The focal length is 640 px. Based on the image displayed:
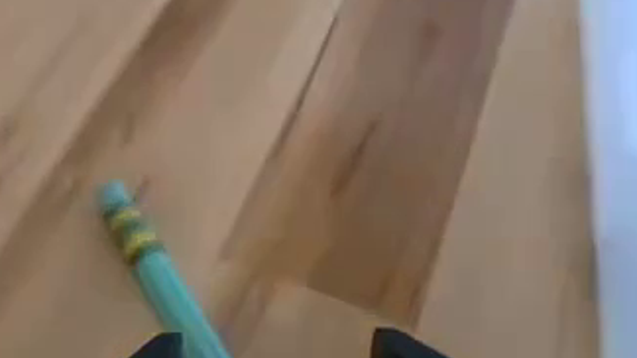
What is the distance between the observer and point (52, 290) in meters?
0.125

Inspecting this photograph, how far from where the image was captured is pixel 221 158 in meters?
0.150

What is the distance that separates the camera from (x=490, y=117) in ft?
0.561

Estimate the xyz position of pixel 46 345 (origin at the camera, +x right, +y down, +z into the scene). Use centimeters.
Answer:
(-5.4, 3.3, 11.8)

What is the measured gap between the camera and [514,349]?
13.6 centimetres

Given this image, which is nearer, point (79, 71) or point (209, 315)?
point (209, 315)

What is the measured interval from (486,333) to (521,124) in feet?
0.192

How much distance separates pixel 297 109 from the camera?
162 mm

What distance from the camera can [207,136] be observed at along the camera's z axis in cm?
15.3

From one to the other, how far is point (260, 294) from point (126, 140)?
50mm

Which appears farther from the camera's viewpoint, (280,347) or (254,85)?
(254,85)

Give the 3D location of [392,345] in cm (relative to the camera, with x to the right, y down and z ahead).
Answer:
(1.1, 2.5, 9.7)

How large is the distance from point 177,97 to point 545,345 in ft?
0.330

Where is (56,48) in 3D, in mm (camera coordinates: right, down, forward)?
(-68, -34, 161)

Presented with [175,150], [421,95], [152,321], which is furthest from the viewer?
[421,95]

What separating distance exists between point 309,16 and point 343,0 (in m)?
0.012

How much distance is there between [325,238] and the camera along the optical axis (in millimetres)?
143

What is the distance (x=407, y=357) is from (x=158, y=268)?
2.38 inches

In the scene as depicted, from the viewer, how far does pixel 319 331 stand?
0.130 m

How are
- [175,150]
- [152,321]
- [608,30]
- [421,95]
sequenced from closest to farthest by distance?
[152,321] → [175,150] → [421,95] → [608,30]

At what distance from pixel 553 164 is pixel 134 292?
0.342 feet

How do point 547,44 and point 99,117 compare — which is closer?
point 99,117

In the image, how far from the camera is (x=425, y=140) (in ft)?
0.535
